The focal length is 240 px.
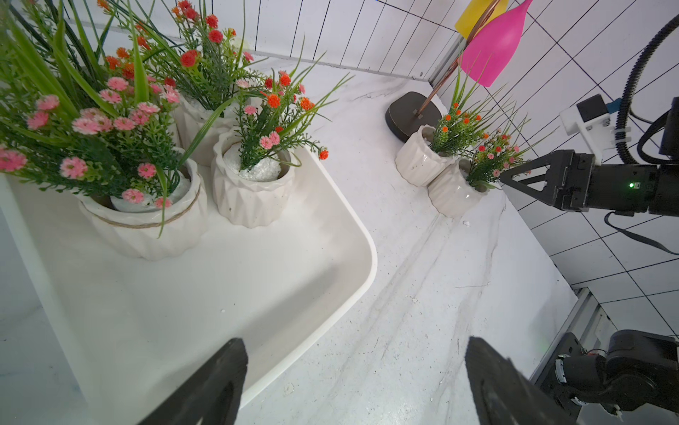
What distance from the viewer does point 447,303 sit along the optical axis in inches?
15.41

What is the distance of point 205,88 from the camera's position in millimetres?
216

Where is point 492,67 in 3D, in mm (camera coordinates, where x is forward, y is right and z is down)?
(445, 262, -256)

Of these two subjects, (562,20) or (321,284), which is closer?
(321,284)

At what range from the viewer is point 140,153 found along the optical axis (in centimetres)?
17.5

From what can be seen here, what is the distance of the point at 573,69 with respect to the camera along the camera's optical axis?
0.57 meters

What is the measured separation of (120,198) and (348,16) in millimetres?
553

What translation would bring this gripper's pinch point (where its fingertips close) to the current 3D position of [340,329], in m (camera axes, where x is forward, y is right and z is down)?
(0.201, -0.014, 0.084)

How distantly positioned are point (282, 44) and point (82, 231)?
0.47 meters

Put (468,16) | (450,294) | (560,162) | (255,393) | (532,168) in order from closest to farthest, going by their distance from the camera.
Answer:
(255,393) < (560,162) < (532,168) < (450,294) < (468,16)

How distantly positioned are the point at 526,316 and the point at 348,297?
1.382 ft

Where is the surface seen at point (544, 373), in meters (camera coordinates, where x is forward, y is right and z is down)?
(0.406, 0.330, 0.256)

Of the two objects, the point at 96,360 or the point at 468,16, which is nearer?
the point at 96,360

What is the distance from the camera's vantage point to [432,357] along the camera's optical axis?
335mm

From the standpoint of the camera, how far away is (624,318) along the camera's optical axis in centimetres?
57.5

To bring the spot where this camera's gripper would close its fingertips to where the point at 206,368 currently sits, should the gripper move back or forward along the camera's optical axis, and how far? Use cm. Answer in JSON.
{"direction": "back", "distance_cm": 2.0}

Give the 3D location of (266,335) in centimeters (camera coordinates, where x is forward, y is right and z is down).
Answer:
(25.7, -9.2, 12.4)

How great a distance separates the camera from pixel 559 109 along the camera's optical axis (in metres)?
0.60

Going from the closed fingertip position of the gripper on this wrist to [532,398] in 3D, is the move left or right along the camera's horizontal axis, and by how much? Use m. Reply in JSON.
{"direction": "right", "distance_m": 0.049}

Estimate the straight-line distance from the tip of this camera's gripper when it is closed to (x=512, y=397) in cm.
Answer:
5.3

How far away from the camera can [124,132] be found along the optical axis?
0.522 ft

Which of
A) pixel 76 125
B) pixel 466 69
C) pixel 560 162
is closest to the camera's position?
pixel 76 125

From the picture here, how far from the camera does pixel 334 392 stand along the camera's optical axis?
26.2 cm

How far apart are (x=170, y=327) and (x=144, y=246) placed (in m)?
0.07

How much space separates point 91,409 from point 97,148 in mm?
141

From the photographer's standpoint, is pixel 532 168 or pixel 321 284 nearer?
pixel 321 284

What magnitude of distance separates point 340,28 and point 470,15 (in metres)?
0.28
